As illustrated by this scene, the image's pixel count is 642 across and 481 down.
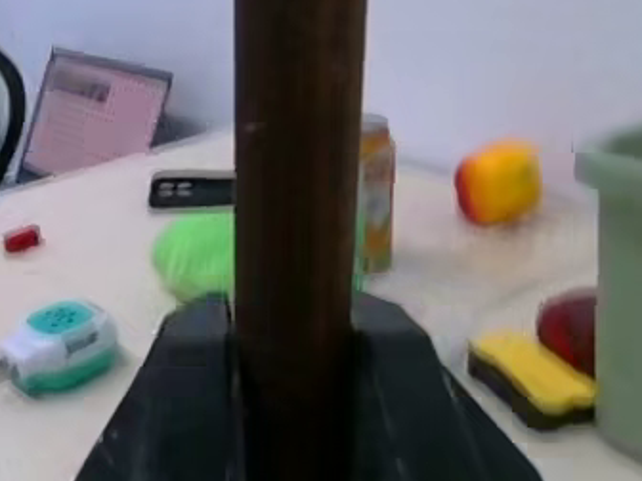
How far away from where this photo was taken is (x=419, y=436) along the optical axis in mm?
67

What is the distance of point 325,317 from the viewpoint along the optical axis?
0.249ft

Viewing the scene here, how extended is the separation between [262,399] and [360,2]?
40 millimetres

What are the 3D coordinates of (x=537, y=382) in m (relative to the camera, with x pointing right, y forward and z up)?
(0.118, 0.440, -0.079)

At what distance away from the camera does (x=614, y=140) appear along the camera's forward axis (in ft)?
1.238

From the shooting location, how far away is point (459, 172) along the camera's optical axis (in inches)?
27.09

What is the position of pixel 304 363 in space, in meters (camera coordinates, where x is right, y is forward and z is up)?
(-0.002, 0.076, -0.012)

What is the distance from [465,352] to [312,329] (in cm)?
42.8

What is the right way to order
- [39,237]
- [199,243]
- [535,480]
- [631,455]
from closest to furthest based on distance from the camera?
[535,480] → [631,455] → [199,243] → [39,237]

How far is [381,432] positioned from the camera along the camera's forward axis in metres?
0.069

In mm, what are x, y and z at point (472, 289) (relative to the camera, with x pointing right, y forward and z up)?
(110, 583, -36)

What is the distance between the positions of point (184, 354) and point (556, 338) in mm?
421

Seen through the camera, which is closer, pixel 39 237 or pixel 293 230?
pixel 293 230

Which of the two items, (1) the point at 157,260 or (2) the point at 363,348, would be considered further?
(1) the point at 157,260

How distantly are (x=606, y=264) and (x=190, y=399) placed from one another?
35.5 cm

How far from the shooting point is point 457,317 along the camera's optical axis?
0.533 meters

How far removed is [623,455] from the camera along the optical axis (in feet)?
1.369

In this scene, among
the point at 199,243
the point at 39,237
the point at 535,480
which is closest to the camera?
the point at 535,480

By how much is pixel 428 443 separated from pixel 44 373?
399 mm

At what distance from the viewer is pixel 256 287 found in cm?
7.5

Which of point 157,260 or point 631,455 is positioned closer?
point 631,455

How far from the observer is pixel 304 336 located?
7.6 centimetres
